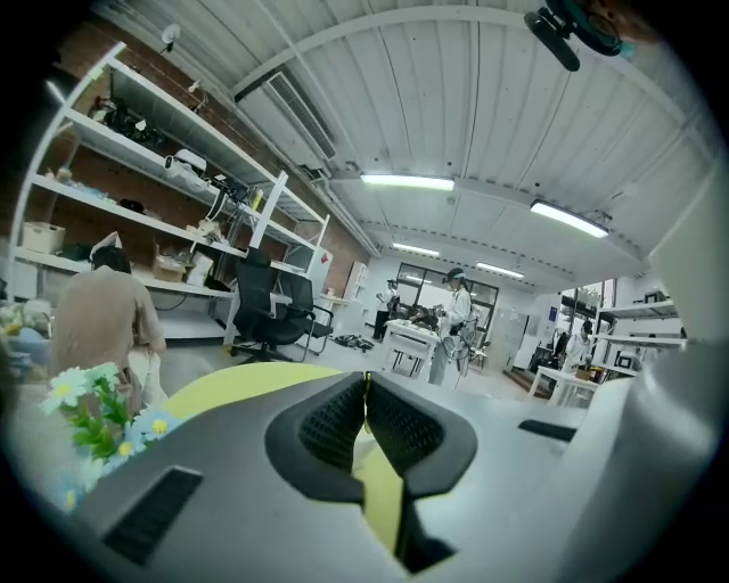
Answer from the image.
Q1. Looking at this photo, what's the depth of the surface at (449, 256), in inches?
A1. 208.1in

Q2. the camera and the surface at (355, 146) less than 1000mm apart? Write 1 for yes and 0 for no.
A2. 0

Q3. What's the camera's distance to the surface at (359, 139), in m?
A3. 2.125m

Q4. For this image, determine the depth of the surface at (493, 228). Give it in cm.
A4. 313.1cm

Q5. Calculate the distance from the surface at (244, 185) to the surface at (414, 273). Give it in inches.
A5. 207.1in

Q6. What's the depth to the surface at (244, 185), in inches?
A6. 75.1in

